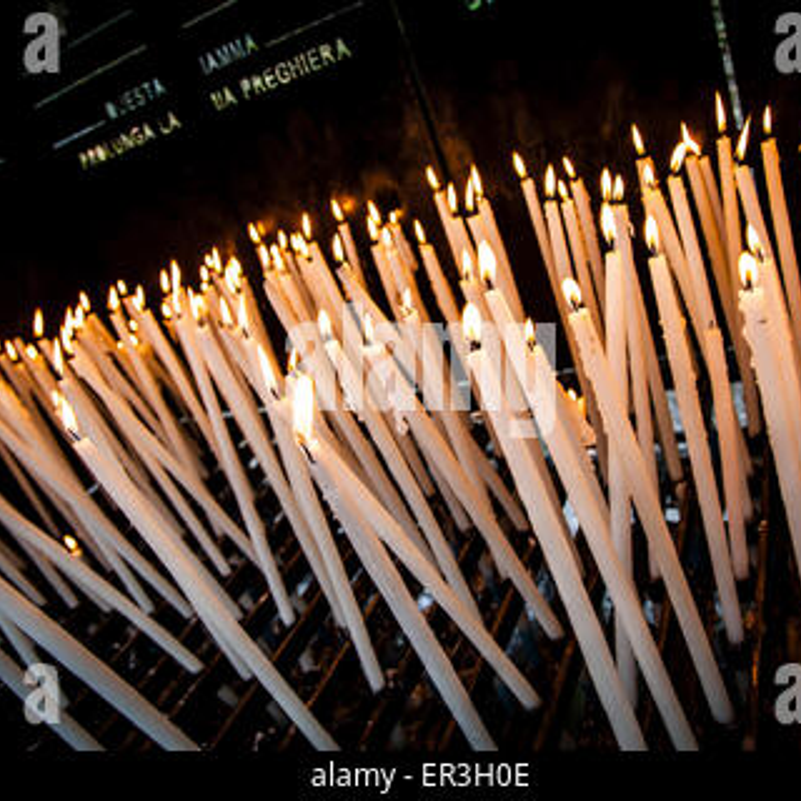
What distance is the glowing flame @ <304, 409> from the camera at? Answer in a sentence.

It's 0.426 m away.

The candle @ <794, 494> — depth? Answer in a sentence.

The depth is 0.436 m.

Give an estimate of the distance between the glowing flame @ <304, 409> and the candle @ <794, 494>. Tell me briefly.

Looks like 0.264 m.

